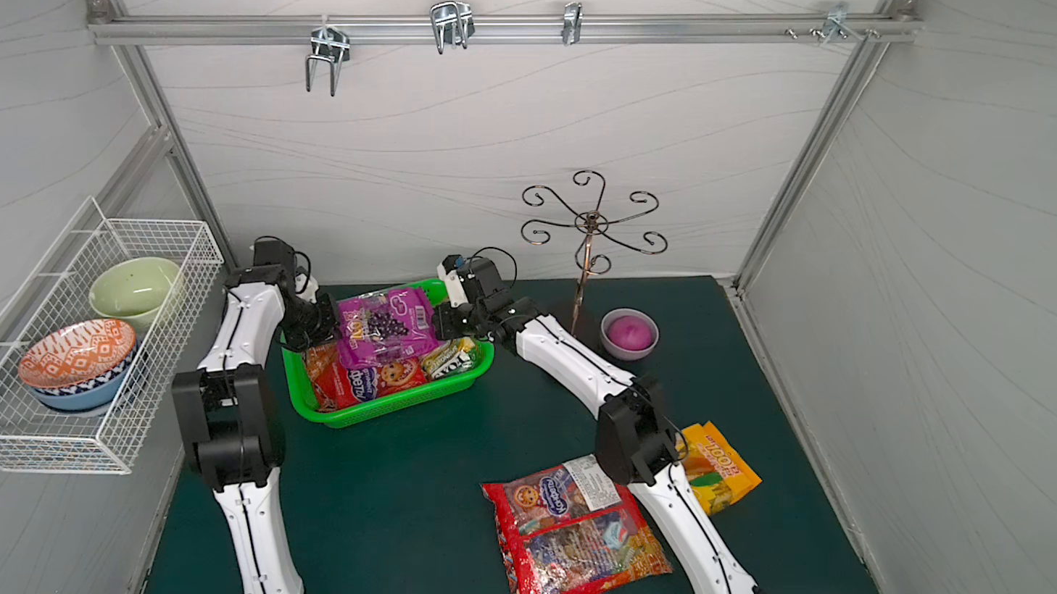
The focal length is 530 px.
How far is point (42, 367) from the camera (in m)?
0.616
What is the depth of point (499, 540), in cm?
83.7
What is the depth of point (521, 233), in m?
0.850
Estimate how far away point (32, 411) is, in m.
0.643
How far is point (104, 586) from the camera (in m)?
0.801
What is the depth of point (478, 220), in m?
1.145
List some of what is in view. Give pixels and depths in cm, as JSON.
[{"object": "orange patterned bowl", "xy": [73, 350], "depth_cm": 64.8}, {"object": "blue bowl", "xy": [87, 398], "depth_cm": 57.7}]
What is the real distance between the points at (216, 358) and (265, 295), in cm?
13.2
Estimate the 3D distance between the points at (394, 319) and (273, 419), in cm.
42.0
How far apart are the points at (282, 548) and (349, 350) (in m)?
0.401
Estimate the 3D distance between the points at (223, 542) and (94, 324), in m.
0.311
